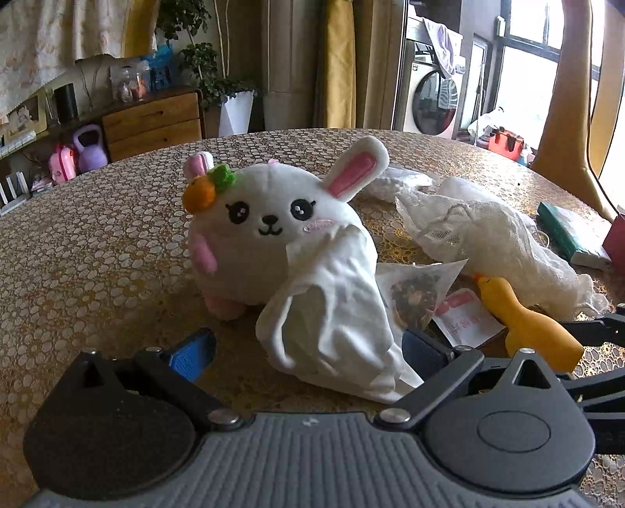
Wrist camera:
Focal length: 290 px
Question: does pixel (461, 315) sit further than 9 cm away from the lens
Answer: Yes.

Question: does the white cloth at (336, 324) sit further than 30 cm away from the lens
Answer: No.

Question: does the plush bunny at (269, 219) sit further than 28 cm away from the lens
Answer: No.

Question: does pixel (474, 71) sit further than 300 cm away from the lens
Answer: No.

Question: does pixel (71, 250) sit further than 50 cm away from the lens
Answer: No.

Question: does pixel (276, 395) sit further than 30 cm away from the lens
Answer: No.

